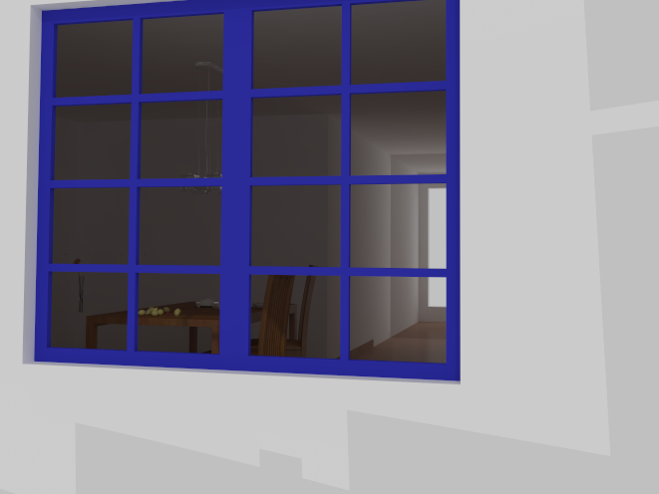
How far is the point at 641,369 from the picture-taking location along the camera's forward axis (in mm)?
2934

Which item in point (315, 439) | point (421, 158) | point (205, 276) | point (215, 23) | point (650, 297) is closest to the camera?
point (650, 297)

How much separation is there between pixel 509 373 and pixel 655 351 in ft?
1.54

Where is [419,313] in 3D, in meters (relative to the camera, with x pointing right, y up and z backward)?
(1.50, -1.11, -14.99)

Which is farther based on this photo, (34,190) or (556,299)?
(34,190)

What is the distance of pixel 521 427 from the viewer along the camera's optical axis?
119 inches

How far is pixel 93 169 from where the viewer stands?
9100 mm

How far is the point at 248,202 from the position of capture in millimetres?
3334

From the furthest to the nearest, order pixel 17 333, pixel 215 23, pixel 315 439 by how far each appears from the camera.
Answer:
pixel 215 23
pixel 17 333
pixel 315 439

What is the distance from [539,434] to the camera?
118 inches

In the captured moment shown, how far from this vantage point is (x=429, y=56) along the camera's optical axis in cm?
601

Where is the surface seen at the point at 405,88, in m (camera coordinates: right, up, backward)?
(0.27, 0.58, -3.20)

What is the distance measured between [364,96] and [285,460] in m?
4.84

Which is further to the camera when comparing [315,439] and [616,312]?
[315,439]

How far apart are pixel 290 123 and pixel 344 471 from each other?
229 inches

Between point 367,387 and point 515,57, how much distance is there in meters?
1.26

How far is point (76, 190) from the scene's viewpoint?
9.11m

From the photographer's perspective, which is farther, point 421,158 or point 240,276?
point 421,158

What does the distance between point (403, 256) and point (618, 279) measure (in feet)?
33.9

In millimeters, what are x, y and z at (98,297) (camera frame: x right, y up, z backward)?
(-2389, -520, -9074)

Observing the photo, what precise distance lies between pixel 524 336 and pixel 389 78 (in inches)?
161

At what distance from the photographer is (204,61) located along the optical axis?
6.16 meters

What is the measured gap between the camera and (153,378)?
333cm
